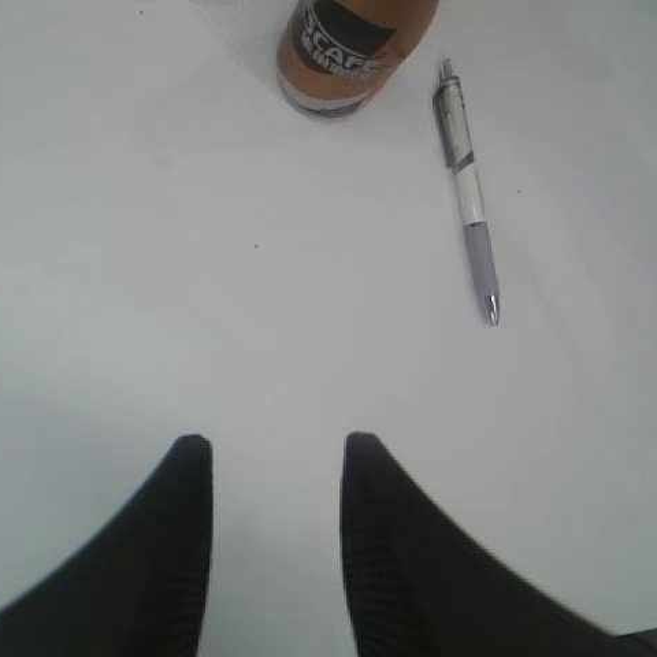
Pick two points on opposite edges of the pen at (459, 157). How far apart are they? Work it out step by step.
Actual size: about 15.0 cm
Edge pixels: (440, 65), (495, 323)
Size in the image = sqrt((495 - 440)^2 + (323 - 65)^2) = 264 px
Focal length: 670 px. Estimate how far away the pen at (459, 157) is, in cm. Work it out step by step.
Depth = focal length * actual size / size in the image = 670 * 15.0 / 264 = 38.1 cm
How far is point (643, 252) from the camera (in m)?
0.40
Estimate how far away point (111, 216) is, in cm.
33.3
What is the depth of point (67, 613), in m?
0.07
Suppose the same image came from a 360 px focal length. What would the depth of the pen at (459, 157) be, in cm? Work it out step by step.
Depth = focal length * actual size / size in the image = 360 * 15.0 / 264 = 20.5 cm
